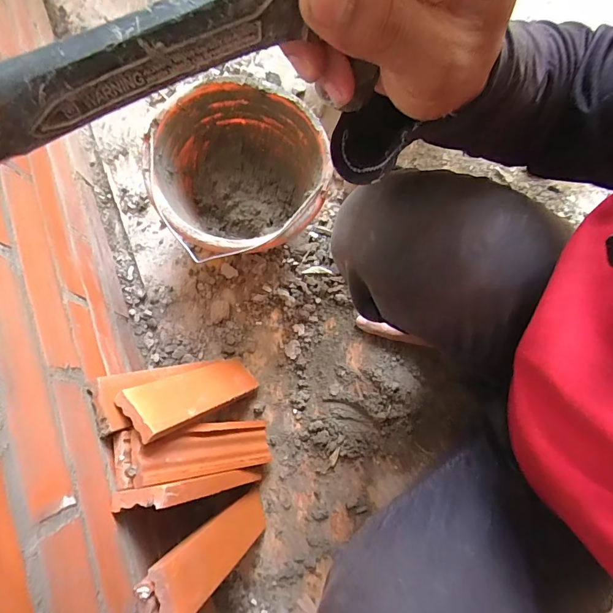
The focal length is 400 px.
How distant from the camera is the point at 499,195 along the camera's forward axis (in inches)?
12.65

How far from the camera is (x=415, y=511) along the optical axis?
0.35m

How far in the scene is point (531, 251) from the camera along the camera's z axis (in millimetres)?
320

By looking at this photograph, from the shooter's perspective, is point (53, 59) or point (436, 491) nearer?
point (53, 59)

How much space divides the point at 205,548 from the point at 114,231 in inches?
20.50

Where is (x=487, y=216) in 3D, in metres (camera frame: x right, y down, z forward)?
(0.137, -0.069, 0.306)

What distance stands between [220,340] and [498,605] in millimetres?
483

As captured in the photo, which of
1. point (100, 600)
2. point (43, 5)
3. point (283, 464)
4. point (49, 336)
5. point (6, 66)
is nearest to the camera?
point (6, 66)

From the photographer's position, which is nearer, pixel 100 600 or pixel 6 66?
pixel 6 66

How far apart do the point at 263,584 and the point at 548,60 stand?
69.5 cm

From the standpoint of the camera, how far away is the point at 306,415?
0.64m

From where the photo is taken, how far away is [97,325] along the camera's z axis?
53.5 cm

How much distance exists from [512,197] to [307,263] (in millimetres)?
392

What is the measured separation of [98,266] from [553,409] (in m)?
0.59

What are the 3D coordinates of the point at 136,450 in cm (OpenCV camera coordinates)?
(-18.5, 15.6, 43.8)

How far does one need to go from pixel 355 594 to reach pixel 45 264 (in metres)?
0.45

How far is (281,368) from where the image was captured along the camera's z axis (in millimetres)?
654

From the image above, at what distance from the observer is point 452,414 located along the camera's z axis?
0.64m

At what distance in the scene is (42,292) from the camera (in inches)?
16.54

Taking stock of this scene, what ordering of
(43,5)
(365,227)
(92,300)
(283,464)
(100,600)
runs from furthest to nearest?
(43,5) → (283,464) → (92,300) → (100,600) → (365,227)

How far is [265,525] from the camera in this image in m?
0.59

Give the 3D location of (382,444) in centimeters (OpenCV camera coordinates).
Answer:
(11.9, 21.7, 63.2)

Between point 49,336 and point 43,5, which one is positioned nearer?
point 49,336
